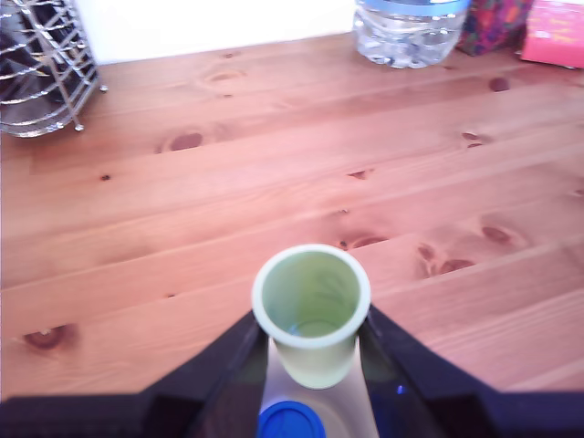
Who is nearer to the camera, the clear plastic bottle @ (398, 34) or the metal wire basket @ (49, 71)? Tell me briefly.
The metal wire basket is the nearer one.
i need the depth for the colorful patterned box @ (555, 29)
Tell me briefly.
I'd estimate 59.0 cm.
